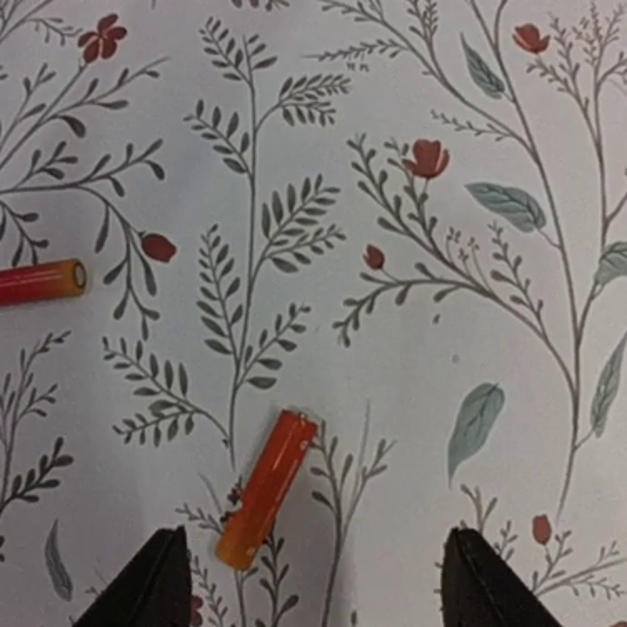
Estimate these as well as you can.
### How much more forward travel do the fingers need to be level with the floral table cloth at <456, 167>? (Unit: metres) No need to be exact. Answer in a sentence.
To be level with the floral table cloth at <456, 167>, the gripper must still advance 0.09 metres.

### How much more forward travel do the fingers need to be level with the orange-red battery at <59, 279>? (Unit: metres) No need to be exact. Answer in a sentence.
To be level with the orange-red battery at <59, 279>, the gripper must still advance 0.07 metres.

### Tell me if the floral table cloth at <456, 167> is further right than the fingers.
Yes

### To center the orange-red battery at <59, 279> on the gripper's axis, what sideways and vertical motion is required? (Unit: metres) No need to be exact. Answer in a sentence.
Aligning the claw with the orange-red battery at <59, 279> in the tool frame takes 0.07 metres left and 0.02 metres up.

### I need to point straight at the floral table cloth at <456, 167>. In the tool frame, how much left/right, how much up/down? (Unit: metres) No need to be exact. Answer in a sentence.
The alignment correction needed for the floral table cloth at <456, 167> in the gripper's own frame is 0.04 metres right and 0.05 metres up.

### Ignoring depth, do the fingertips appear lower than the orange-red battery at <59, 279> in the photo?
Yes.

